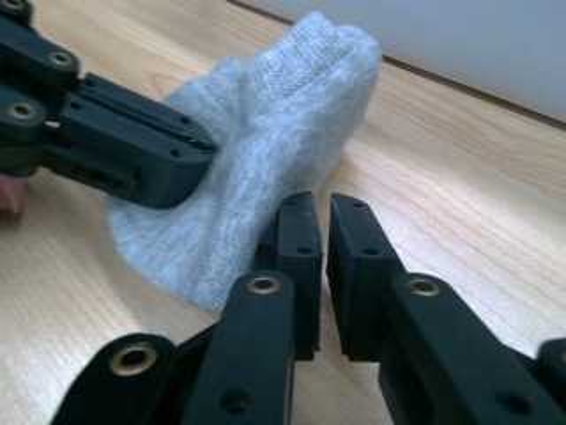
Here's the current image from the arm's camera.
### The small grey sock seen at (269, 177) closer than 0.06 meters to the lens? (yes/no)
no

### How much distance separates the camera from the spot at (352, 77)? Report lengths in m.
0.086 meters

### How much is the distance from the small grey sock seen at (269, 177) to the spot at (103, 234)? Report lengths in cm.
7.7 centimeters

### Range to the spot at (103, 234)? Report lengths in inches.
5.2 inches

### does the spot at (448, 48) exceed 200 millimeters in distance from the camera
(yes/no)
no

